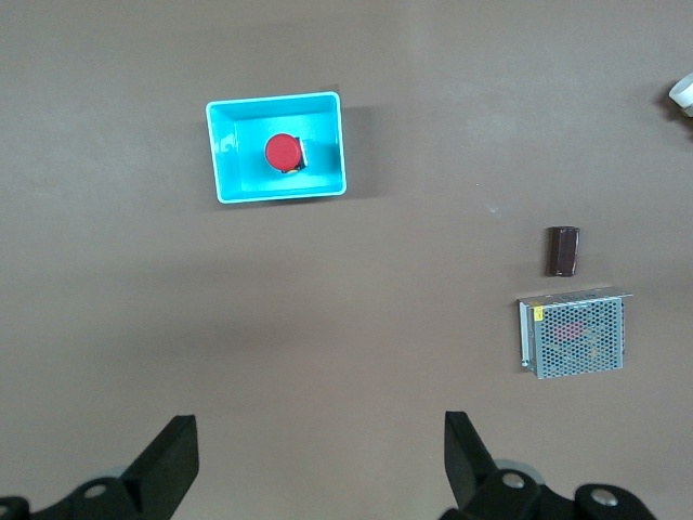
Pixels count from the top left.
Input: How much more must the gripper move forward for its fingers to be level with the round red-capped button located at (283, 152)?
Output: Ignoring sideways offset, the round red-capped button located at (283, 152) is ahead of the fingertips along the approach axis by 0.301 metres.
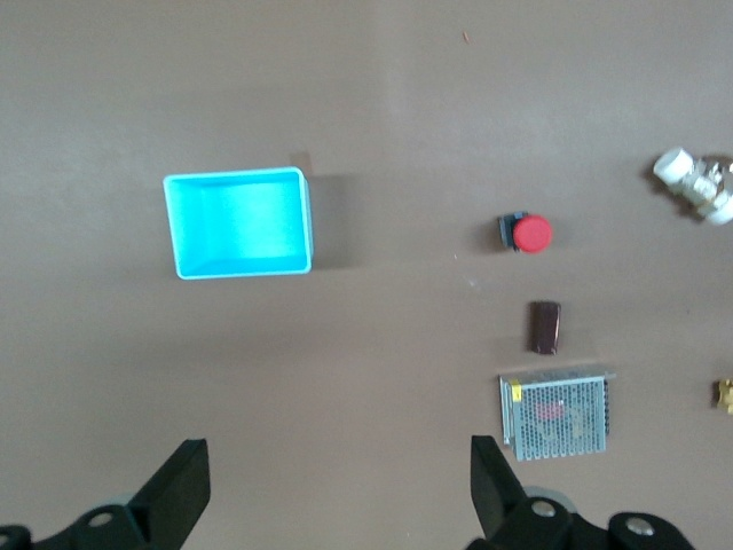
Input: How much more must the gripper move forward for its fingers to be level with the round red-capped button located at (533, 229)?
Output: Ignoring sideways offset, the round red-capped button located at (533, 229) is ahead of the fingertips along the approach axis by 0.297 metres.
